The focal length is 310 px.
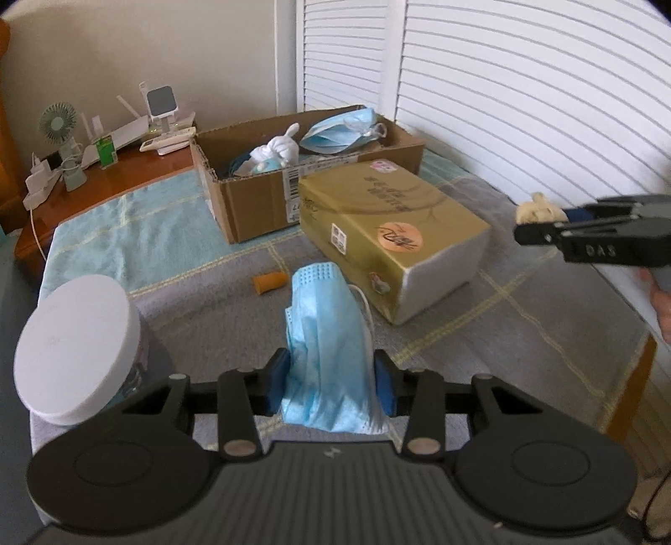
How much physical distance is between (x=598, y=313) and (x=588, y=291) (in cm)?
2.9

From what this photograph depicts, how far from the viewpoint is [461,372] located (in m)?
0.196

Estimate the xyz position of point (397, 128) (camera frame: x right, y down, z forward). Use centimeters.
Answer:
(7.6, -18.0, 33.0)

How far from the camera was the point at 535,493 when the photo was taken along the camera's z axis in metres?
0.039

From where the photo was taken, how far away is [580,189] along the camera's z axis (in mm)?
273

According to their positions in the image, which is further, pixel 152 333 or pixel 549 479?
pixel 152 333

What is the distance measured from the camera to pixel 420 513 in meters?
0.041

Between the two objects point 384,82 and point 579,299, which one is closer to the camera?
point 579,299

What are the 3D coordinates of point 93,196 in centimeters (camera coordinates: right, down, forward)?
(-47.2, -17.0, 47.0)

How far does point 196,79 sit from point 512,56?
2.650 ft

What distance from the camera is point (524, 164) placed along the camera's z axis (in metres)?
0.333

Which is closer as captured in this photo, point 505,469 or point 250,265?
point 505,469

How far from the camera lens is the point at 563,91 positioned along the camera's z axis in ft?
0.770

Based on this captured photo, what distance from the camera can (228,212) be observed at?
249 millimetres

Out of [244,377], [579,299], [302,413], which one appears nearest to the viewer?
[244,377]

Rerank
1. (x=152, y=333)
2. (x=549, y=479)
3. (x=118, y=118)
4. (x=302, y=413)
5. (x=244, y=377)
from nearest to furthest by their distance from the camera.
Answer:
(x=549, y=479)
(x=244, y=377)
(x=302, y=413)
(x=152, y=333)
(x=118, y=118)

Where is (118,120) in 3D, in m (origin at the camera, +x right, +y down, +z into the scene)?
(-0.603, -0.455, 0.641)

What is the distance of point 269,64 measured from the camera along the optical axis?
2.542 feet

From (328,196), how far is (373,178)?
0.154 ft

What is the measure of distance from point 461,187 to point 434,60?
0.224 meters

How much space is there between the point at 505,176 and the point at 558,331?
24.7cm

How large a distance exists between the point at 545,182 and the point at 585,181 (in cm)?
6.0

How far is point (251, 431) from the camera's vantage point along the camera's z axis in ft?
0.216
